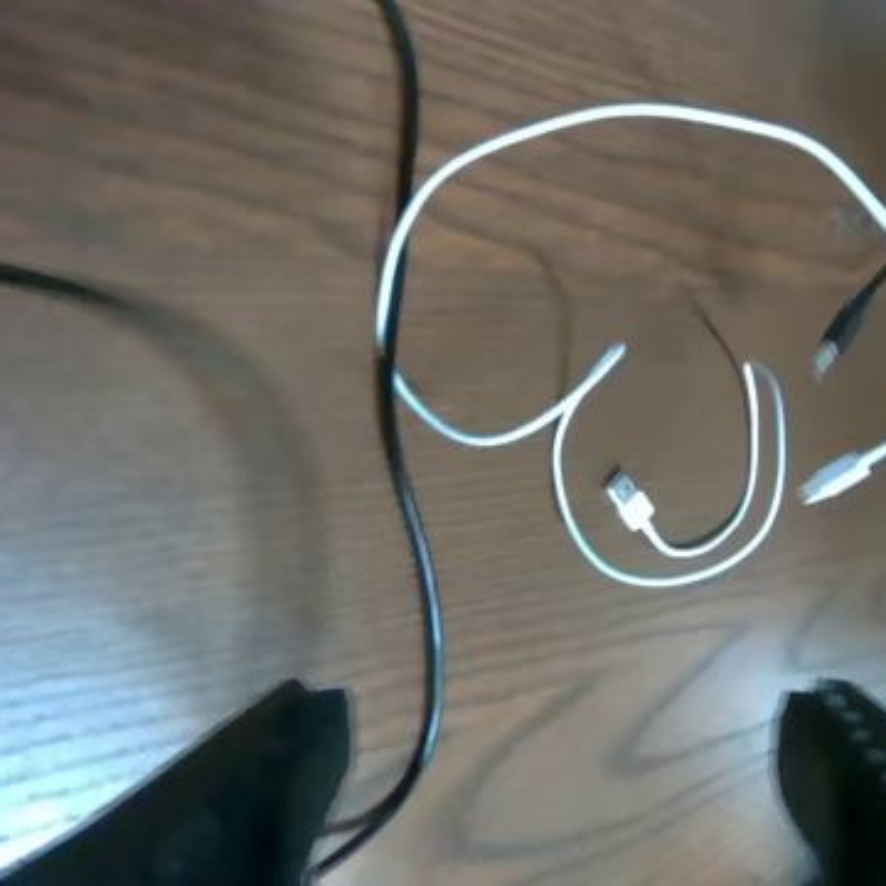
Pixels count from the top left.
What direction, left or right, puts the gripper in line with the small white plug at (628, 500)? Use a full sentence. Horizontally, the small white plug at (628, 500) is offset from the gripper to the right.
What distance separates the small white plug at (628, 500) from the camera (inches)? Use a full sentence. Relative to the camera, the small white plug at (628, 500) sits at a depth of 14.6 inches.
